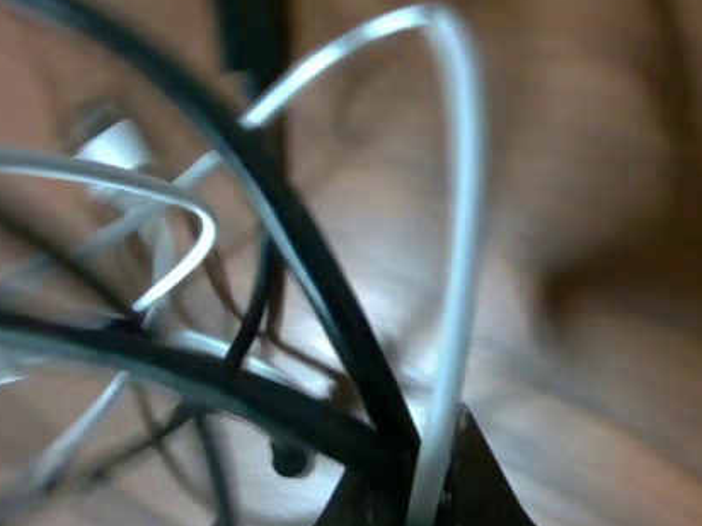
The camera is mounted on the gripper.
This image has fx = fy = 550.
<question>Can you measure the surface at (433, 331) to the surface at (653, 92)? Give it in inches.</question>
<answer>Approx. 2.7 in</answer>
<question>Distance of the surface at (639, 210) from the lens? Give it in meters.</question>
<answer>Approx. 0.107 m</answer>
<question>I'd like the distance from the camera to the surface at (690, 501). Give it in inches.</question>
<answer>Approx. 4.4 in</answer>
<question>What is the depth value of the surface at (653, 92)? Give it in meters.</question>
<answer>Approx. 0.102 m</answer>
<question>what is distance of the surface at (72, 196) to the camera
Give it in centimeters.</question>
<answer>Approx. 17.5 cm</answer>
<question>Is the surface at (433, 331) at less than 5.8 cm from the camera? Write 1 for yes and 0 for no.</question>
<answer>0</answer>
